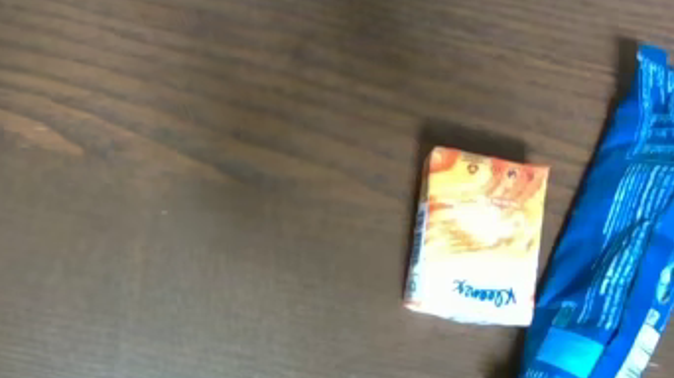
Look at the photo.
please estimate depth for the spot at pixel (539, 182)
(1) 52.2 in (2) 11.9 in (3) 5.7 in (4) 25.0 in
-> 2
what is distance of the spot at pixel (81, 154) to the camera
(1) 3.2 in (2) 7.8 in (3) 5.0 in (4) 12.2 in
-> 4
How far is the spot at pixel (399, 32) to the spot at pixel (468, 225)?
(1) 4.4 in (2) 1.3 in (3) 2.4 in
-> 1
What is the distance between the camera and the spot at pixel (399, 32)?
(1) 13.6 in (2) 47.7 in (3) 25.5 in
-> 1
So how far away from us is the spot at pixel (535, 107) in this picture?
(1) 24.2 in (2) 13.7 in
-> 2
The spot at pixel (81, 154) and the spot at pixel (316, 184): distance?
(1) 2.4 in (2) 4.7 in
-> 2
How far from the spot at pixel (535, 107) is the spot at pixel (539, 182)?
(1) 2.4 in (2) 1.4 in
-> 1
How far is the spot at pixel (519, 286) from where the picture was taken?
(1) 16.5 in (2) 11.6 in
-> 2
